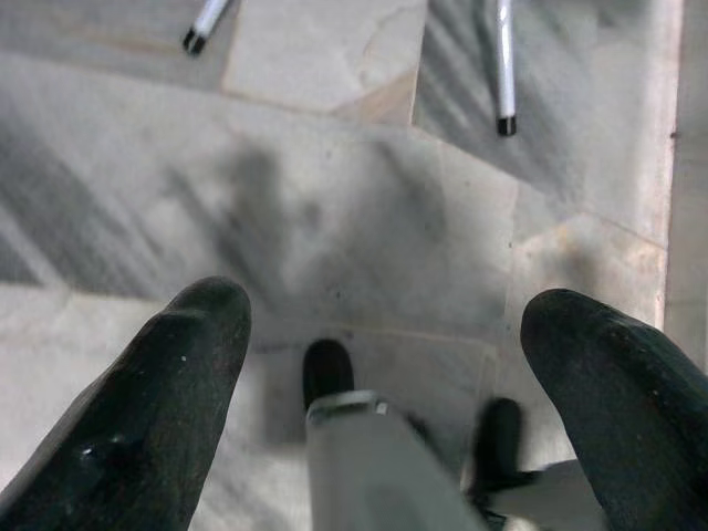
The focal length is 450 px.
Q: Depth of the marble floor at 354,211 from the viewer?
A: 67.5 centimetres.
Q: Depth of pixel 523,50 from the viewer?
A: 77.4 centimetres.
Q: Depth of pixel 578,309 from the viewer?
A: 8.5 centimetres.
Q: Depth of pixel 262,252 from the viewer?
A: 64.4 centimetres.
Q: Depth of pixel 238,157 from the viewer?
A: 65.4 centimetres.
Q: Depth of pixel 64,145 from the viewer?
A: 61.4 centimetres.
